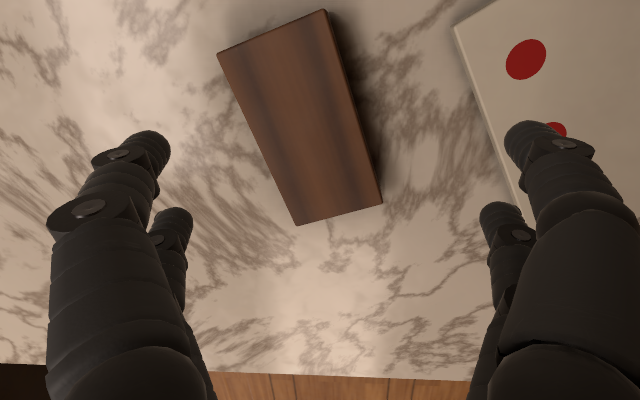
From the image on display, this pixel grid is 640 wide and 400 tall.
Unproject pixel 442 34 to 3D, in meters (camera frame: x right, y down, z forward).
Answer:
(0.087, -0.118, 0.225)

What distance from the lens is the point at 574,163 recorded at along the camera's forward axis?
86mm

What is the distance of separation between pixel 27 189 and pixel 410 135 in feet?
1.226

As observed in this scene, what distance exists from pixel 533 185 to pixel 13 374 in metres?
2.294

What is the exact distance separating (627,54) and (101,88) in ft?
1.282

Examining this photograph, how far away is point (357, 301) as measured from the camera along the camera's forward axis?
361 millimetres

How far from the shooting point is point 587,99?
229mm

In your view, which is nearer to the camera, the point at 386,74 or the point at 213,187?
the point at 386,74

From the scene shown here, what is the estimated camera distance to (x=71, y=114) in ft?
0.899

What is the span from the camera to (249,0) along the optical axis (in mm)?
223

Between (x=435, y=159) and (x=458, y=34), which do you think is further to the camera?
(x=435, y=159)

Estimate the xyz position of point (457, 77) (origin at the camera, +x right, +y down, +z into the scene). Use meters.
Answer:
(0.104, -0.092, 0.238)

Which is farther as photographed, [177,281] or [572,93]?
[572,93]

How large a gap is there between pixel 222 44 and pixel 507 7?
0.198m

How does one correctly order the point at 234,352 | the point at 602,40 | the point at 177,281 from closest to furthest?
the point at 177,281, the point at 602,40, the point at 234,352

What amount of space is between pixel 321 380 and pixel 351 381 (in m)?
0.188

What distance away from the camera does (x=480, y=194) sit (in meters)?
0.285

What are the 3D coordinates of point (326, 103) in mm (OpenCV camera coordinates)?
(5, -69, 227)

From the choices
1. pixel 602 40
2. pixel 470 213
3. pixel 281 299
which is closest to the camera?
pixel 602 40

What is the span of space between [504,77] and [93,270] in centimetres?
26.1

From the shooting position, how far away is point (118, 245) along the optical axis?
2.51 inches

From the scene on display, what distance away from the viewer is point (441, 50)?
23.0 cm

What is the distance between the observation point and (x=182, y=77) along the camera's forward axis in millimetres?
252
